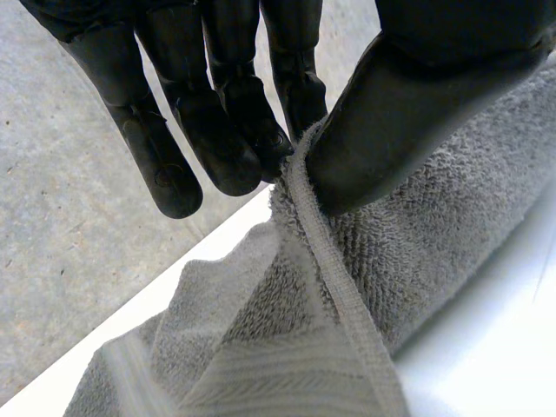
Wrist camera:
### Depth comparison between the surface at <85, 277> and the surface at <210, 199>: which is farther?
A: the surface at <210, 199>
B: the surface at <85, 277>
A

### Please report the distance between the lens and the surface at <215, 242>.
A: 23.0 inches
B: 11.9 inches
A

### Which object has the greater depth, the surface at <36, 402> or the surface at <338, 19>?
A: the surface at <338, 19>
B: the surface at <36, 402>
A

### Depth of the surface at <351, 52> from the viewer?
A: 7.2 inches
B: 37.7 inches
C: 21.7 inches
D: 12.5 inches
B

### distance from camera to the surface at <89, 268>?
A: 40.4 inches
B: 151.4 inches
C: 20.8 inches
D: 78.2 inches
C

